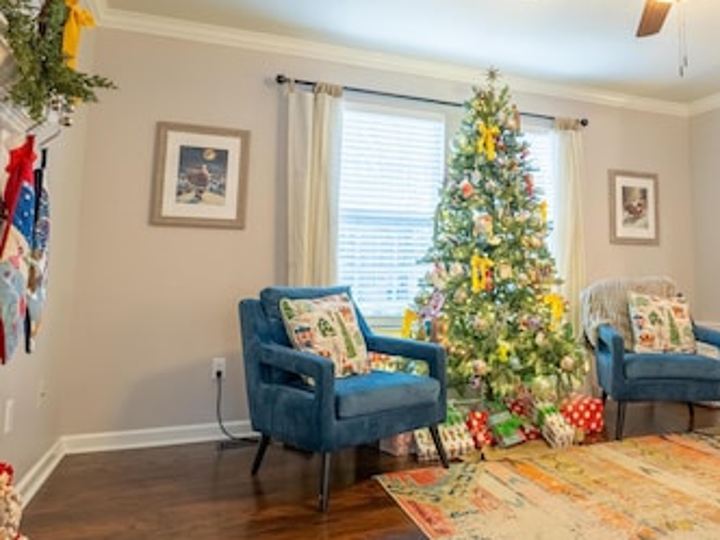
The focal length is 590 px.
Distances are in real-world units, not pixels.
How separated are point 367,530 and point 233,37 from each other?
297cm

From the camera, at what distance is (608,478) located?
271 centimetres

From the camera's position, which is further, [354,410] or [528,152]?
[528,152]

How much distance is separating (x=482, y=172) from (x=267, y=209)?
137 centimetres

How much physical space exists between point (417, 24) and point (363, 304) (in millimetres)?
1839

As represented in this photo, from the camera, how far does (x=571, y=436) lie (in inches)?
128

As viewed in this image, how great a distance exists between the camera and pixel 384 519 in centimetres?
249

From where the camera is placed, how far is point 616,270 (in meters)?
4.55

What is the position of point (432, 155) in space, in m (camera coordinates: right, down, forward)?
(0.54, -0.83, 4.19)

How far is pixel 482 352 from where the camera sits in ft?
11.3

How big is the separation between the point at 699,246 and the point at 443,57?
2727 millimetres

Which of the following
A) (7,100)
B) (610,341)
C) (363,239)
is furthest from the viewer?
(363,239)

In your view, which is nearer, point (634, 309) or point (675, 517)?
point (675, 517)

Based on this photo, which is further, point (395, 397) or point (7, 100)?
point (395, 397)

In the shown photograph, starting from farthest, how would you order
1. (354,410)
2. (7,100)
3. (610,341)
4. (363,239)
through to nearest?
(363,239) → (610,341) → (354,410) → (7,100)

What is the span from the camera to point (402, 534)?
233 cm

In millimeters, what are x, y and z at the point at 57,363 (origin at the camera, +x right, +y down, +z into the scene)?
(-1509, 457, 3572)

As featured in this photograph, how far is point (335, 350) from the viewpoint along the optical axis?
122 inches

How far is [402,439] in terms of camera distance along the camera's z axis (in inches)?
130

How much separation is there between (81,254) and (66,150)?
0.67 m

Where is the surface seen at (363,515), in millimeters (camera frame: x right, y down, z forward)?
(45, 971, 2544)

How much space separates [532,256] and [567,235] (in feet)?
3.04

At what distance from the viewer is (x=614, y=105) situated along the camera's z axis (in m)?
4.58
